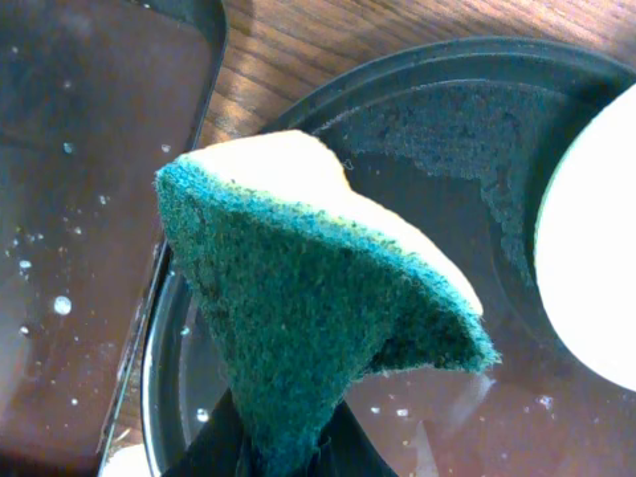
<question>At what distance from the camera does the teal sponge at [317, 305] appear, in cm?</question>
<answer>Roughly 6.5 cm.</answer>
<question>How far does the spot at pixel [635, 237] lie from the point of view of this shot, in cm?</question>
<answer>It's about 25.0 cm away.</answer>
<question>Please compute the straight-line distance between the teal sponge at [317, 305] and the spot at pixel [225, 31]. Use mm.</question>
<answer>I'd say 190 mm.</answer>
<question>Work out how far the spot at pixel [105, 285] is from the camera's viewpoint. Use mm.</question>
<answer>It's 212 mm away.</answer>
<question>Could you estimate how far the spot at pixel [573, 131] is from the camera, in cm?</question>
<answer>The depth is 24.4 cm.</answer>
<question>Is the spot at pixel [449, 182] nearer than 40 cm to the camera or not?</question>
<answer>yes</answer>
